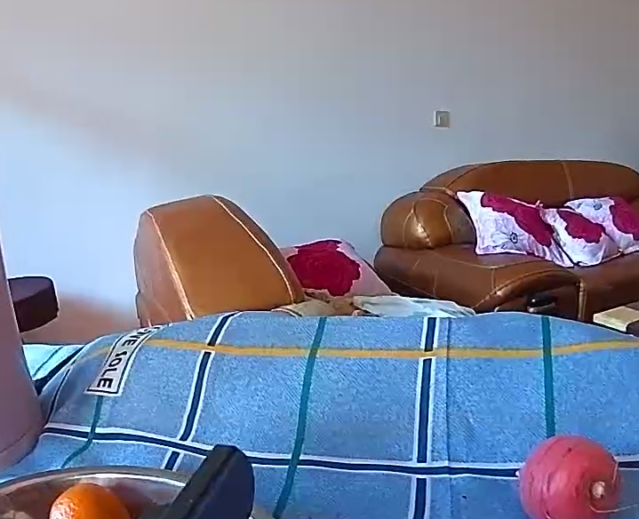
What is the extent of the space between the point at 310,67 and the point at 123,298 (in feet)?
4.454

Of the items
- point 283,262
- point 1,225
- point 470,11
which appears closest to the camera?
point 283,262

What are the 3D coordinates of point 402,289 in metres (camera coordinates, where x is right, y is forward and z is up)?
(0.367, 2.412, -0.133)

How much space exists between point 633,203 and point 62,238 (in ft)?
10.450

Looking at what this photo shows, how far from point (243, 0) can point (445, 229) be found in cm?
144.7

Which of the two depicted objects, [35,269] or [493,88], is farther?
[493,88]

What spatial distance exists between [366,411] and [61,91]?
2.288 m

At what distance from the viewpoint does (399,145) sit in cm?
274.8

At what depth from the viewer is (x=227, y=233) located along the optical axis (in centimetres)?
136.2

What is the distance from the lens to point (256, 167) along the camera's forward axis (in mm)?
2500

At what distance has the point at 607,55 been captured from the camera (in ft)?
10.631

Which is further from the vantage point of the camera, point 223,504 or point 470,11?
point 470,11

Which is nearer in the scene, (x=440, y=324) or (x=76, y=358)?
(x=440, y=324)

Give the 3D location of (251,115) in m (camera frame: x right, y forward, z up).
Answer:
(-0.329, 2.458, 0.656)

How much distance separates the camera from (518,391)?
30.9 centimetres

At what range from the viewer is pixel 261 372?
362 mm

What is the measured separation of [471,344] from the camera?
13.36 inches

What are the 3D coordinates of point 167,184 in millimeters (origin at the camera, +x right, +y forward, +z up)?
(-686, 2361, 334)

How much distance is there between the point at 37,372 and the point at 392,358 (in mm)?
348

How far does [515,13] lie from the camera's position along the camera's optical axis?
291.8 centimetres

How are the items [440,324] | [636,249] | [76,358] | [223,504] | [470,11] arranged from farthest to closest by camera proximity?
1. [470,11]
2. [636,249]
3. [76,358]
4. [440,324]
5. [223,504]

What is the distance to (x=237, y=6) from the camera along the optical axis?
234.9 cm

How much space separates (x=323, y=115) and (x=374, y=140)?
0.984ft
